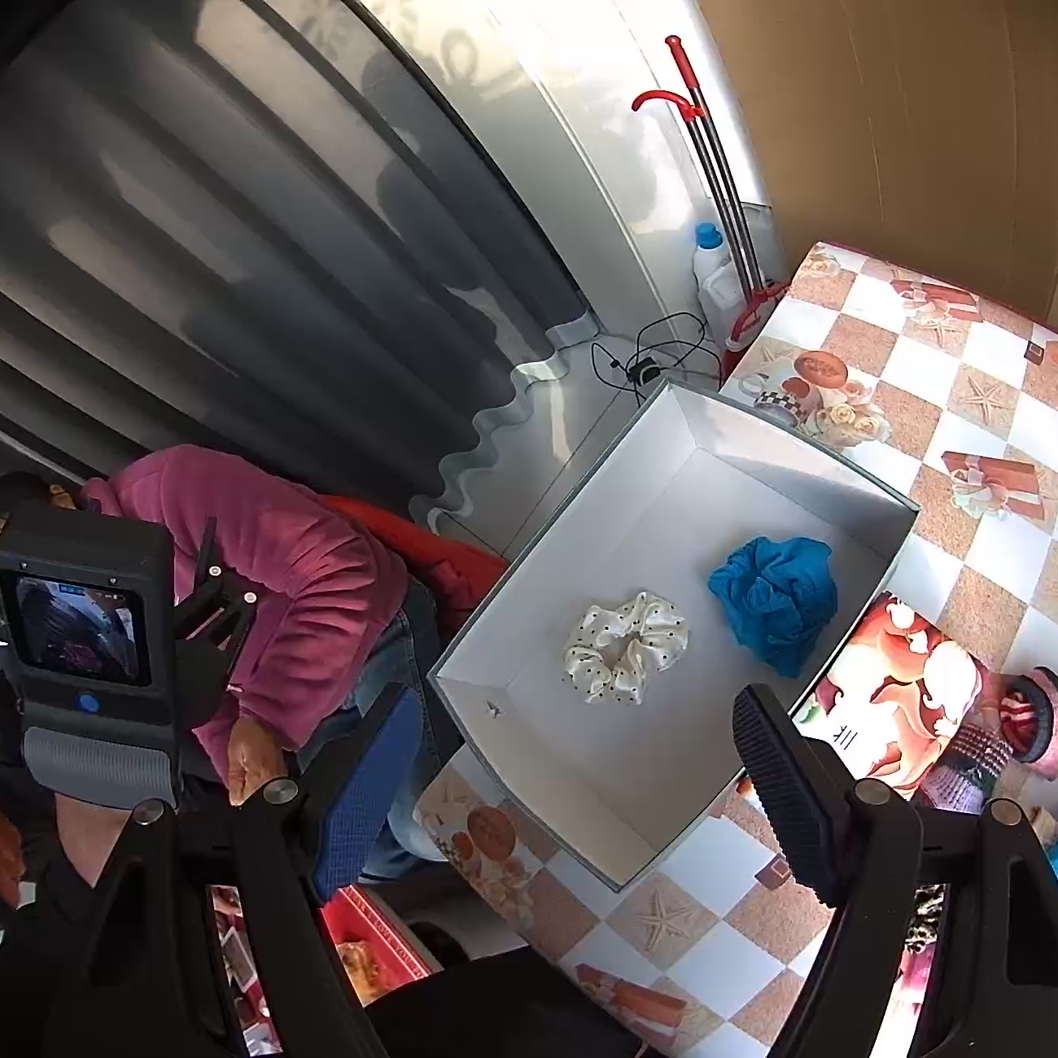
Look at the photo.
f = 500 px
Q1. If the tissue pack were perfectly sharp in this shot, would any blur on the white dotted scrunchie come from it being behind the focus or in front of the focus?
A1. Behind the focus.

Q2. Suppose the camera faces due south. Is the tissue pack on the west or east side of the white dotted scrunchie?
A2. West.

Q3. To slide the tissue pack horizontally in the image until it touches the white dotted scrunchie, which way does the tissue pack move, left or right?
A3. Left.

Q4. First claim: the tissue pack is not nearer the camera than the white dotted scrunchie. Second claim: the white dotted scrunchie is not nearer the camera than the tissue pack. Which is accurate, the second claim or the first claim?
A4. The second claim.

